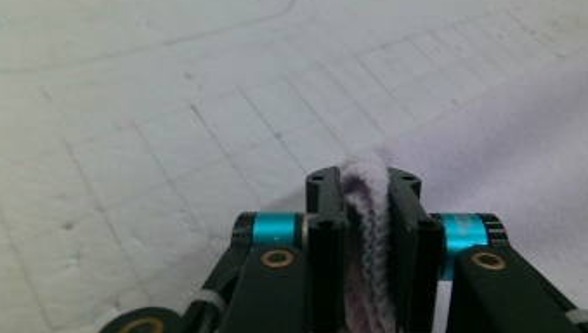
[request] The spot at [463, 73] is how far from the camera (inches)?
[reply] About 7 in from the camera.
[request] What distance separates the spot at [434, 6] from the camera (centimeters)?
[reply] Depth: 22 cm.
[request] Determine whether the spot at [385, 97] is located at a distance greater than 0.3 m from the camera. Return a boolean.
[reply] false
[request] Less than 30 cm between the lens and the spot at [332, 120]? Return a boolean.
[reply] true
